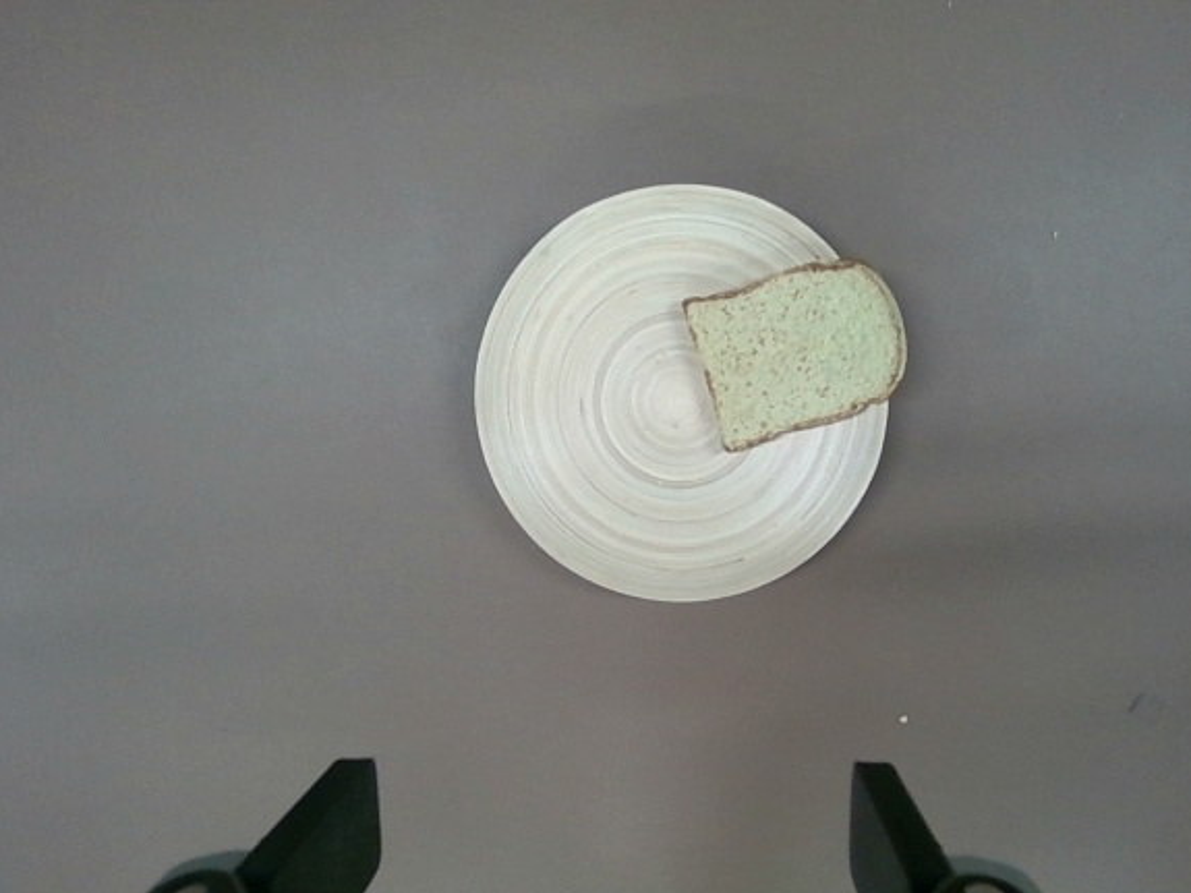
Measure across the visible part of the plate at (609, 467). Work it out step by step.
Real size ≈ 30.2 cm
Edge pixels: (609, 200), (738, 593)
Size in pixels = sqrt((738 - 609)^2 + (593 - 200)^2) = 414 px
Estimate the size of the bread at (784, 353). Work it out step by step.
Real size ≈ 14.0 cm
Edge pixels: (707, 377), (899, 319)
Size in pixels = sqrt((899 - 707)^2 + (377 - 319)^2) = 201 px
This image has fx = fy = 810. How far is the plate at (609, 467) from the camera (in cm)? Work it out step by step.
Depth = focal length * real size / size in pixels = 810 * 30.2 / 414 = 59.1 cm
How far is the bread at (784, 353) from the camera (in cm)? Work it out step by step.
Depth = focal length * real size / size in pixels = 810 * 14.0 / 201 = 56.4 cm
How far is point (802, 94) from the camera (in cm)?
58.2
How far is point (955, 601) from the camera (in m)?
0.642
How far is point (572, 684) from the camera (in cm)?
66.7
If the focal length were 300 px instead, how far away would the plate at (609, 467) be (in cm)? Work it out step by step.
Depth = focal length * real size / size in pixels = 300 * 30.2 / 414 = 21.9 cm
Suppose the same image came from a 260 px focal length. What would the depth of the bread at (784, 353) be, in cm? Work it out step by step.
Depth = focal length * real size / size in pixels = 260 * 14.0 / 201 = 18.1 cm
